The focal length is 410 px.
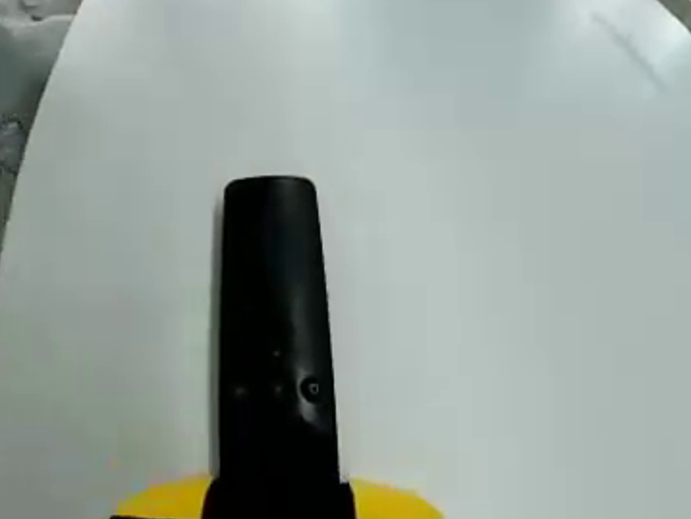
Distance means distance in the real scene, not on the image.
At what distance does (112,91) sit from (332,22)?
0.502 feet

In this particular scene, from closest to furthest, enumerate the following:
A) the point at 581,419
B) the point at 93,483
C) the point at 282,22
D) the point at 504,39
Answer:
the point at 93,483
the point at 581,419
the point at 282,22
the point at 504,39

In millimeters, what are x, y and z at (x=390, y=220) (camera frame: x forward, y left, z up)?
(174, -20, 16)

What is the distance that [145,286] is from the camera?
0.475 ft

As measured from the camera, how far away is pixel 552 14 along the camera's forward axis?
33.2 cm

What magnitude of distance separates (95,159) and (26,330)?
0.303 feet

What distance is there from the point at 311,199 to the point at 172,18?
205 mm

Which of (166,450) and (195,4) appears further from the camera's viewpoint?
(195,4)

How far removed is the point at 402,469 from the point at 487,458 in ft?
0.111

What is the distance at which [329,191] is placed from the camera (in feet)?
0.581

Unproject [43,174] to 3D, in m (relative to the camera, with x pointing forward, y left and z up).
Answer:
(0.163, 0.151, 0.047)

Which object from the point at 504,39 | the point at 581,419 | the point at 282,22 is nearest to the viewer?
the point at 581,419

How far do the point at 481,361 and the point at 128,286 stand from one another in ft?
0.466

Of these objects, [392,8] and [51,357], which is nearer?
[51,357]

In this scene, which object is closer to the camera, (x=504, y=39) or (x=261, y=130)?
(x=261, y=130)

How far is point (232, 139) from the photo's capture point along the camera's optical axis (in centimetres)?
18.5

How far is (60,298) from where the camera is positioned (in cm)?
13.6

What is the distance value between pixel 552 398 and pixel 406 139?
138 millimetres

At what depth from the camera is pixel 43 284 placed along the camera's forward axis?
0.451 ft

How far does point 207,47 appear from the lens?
222mm

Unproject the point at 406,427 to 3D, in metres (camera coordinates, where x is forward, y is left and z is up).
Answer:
(0.135, -0.023, -0.059)

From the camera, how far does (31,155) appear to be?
6.62 inches

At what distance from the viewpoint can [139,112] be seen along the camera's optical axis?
18.8cm
